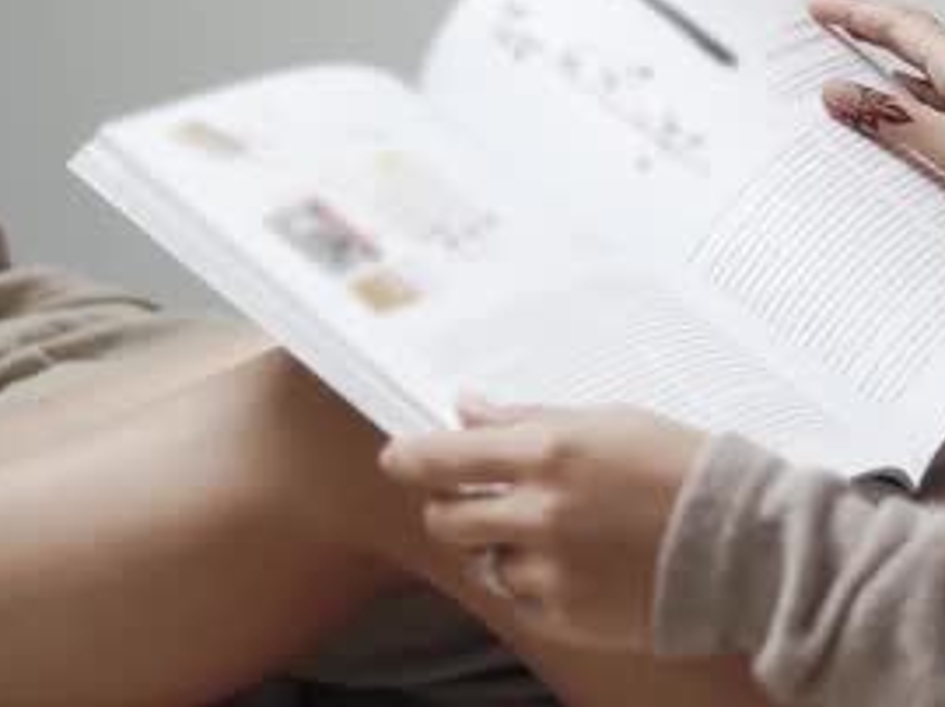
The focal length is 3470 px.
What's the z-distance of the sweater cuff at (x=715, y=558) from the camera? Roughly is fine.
4 ft

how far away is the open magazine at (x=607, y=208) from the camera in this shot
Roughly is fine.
5 ft

